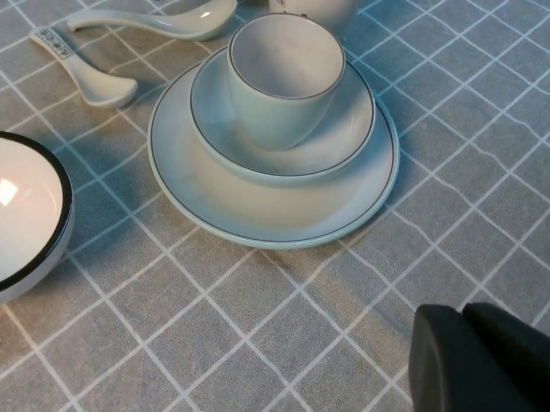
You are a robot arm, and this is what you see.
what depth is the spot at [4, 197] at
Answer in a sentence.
Measured from the camera, the spot at [4, 197] is 32 cm away.
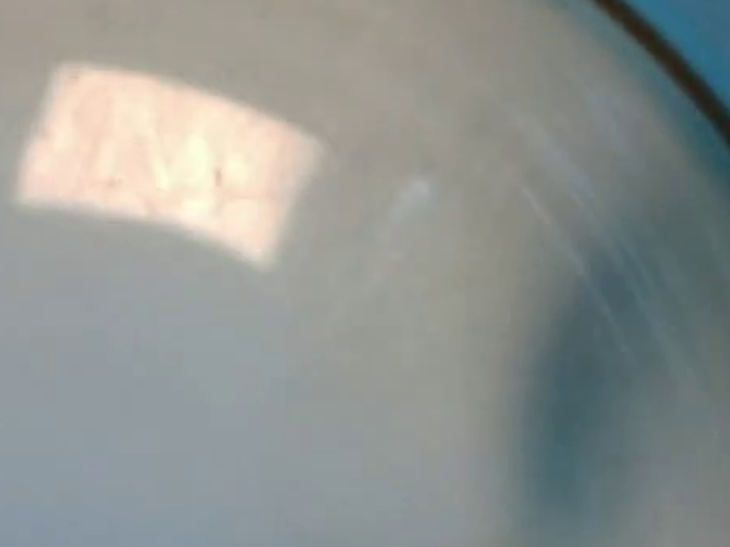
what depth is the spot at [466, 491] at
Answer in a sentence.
Measured from the camera, the spot at [466, 491] is 14 cm away.
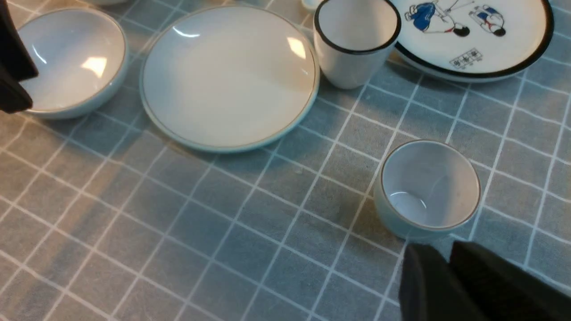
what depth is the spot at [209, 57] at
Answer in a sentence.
Measured from the camera, the spot at [209, 57] is 44 cm away.
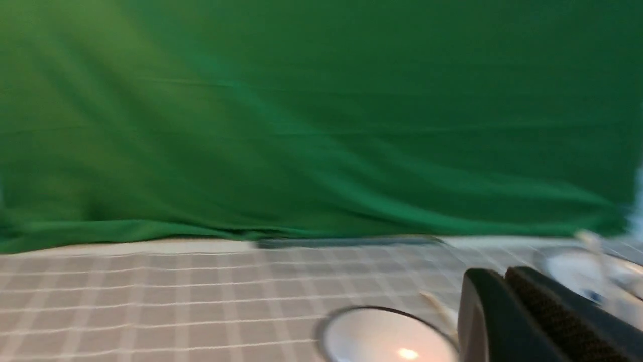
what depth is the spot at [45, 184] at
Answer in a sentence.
Measured from the camera, the spot at [45, 184] is 58 cm away.
